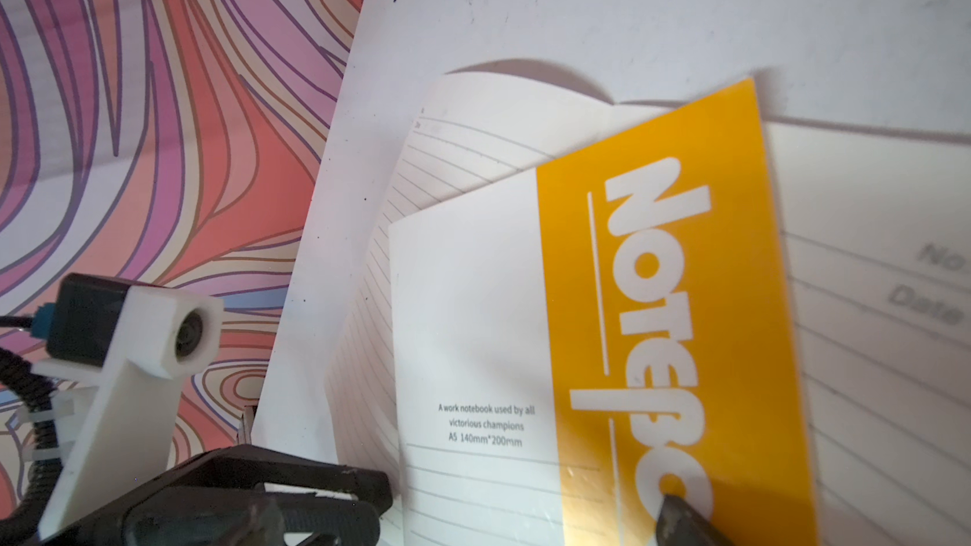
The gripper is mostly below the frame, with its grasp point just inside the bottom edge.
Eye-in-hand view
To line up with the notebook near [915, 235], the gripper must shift right.
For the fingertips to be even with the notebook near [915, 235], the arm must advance 1.1 cm.
